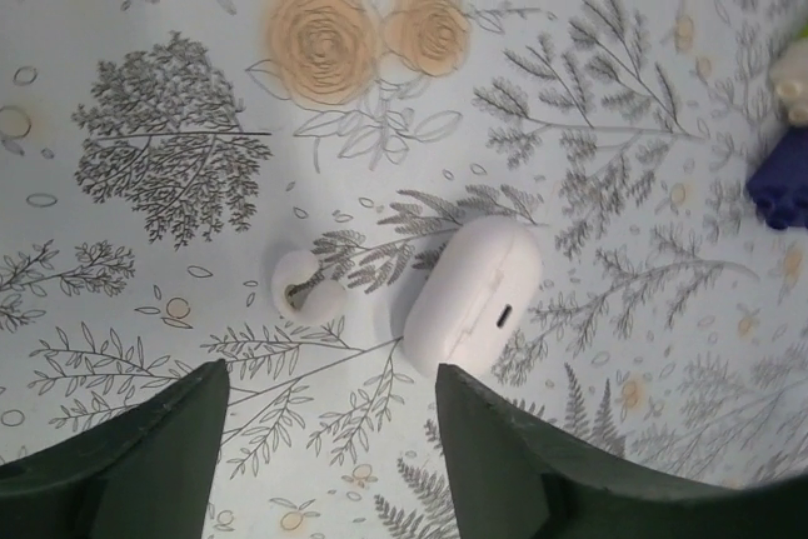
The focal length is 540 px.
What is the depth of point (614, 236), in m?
0.236
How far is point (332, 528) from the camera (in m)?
0.220
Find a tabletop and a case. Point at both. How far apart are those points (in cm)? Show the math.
Tabletop: pixel (618, 413), depth ≈ 26.1 cm
Case: pixel (472, 294), depth ≈ 19.1 cm
Gap in the image plane ≈ 10.6 cm
Depth gap = 26.1 - 19.1 = 7.0 cm
Distance = √(gap in the image plane² + depth gap²) = √(10.6² + 7.0²) = 12.7 cm
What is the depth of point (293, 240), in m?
0.189
